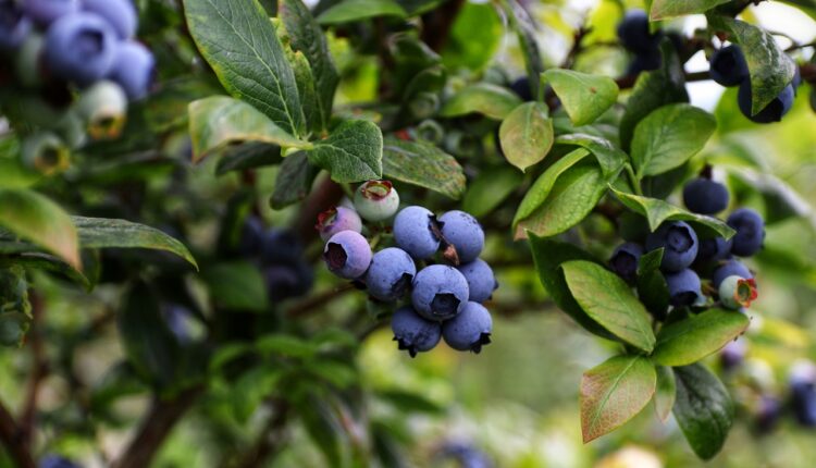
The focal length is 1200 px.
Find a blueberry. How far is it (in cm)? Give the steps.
Location: (79, 48)
Endpoints: (51, 72), (109, 25)
Size in the image = √((109 − 51)² + (72 − 25)²) = 75 px
Actual size ≈ 1.9 cm
Depth = focal length × actual size / size in the image = 1200 × 1.9 / 75 = 30.4 cm
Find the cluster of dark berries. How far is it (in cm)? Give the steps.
Location: (415, 268)
Endpoints: (338, 207), (489, 333)
Size in the image = √((489 − 338)² + (333 − 207)²) = 197 px
Actual size ≈ 6.0 cm
Depth = focal length × actual size / size in the image = 1200 × 6.0 / 197 = 36.5 cm
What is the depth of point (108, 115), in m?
0.313
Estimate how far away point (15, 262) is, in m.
0.373
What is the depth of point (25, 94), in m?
0.316
